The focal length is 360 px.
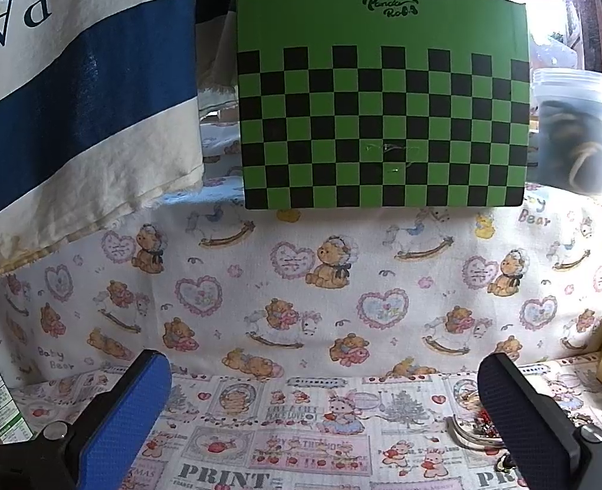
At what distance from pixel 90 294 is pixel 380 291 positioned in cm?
22.9

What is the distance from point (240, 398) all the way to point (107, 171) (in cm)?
18.2

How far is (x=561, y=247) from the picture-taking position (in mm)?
224

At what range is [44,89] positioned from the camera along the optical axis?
16.2cm

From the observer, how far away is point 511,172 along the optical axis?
19.1cm

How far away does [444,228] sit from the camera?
22.6cm

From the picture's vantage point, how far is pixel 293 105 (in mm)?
187

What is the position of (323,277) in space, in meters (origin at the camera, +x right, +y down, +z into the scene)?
(0.015, 0.022, 0.243)

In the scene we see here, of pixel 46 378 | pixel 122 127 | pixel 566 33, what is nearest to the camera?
pixel 122 127

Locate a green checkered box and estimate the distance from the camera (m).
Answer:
[383, 103], 0.183 m

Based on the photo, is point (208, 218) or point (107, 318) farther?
point (107, 318)

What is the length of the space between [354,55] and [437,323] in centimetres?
19.4

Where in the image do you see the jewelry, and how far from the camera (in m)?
[477, 430], 0.199 m

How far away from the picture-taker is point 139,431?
83 mm

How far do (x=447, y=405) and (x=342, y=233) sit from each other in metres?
0.146

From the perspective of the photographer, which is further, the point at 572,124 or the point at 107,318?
the point at 107,318

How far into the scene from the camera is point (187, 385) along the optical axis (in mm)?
265

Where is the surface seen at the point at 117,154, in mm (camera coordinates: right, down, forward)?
(-101, -49, 176)

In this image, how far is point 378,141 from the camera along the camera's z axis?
19.2 centimetres
